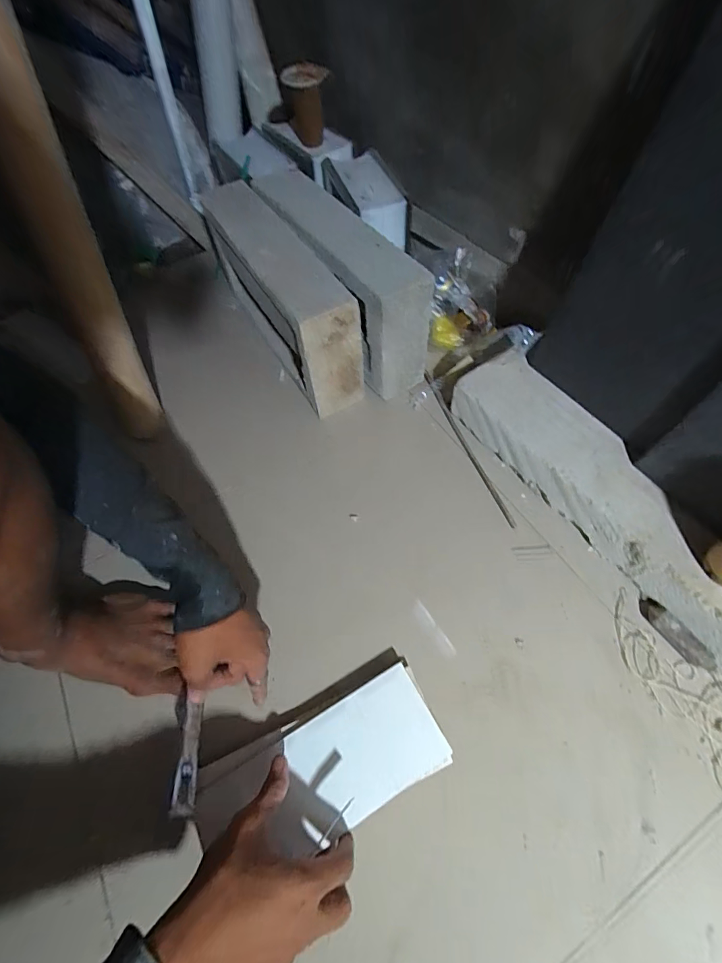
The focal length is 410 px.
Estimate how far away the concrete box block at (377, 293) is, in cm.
67.4
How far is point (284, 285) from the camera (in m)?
0.626
